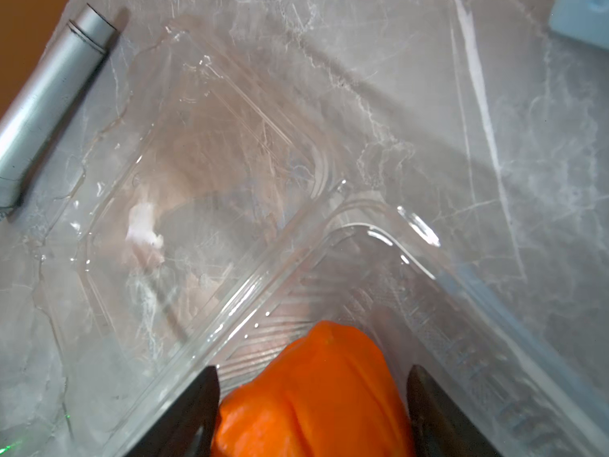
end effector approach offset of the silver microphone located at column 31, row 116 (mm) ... 204
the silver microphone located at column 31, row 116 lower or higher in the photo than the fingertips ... higher
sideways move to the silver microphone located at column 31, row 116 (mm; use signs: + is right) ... -266
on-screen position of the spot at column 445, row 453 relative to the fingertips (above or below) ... below
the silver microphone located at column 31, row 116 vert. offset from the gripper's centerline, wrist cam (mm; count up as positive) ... 62
